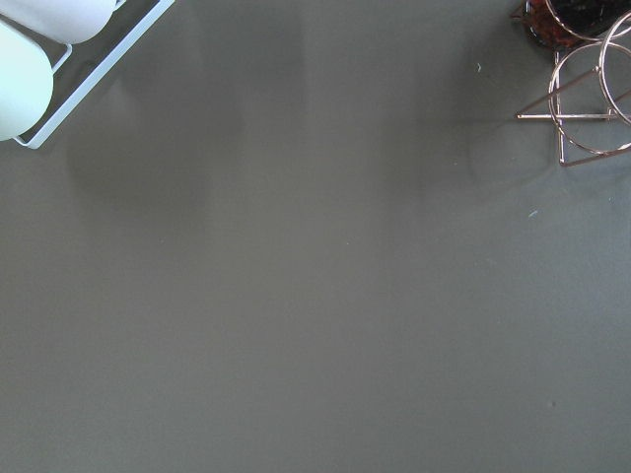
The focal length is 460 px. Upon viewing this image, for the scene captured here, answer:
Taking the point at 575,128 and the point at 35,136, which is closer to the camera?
the point at 35,136

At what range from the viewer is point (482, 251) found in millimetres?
407

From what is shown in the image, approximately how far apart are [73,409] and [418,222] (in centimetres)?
33.4

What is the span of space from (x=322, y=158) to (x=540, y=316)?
9.45 inches

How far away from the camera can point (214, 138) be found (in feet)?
1.289

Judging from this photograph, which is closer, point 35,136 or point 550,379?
point 35,136

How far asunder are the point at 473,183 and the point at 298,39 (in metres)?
0.199

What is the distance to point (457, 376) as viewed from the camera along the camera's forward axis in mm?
404

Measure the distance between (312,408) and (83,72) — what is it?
34.6 centimetres

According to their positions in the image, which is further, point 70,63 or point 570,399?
point 570,399

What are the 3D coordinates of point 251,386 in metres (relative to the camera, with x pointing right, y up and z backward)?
(-0.055, -0.127, -0.393)

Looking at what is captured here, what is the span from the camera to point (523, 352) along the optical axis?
0.408 meters

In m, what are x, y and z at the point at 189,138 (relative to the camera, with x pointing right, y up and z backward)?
(-0.108, 0.086, -0.392)

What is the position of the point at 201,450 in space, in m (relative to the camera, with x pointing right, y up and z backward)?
(-0.097, -0.180, -0.390)

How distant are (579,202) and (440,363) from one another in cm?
19.2

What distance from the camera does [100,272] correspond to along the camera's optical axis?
38.6 centimetres

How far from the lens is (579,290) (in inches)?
16.22

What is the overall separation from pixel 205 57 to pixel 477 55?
0.239 metres

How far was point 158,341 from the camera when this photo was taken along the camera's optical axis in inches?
15.30

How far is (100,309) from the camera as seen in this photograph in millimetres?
386

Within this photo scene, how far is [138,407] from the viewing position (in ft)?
1.270
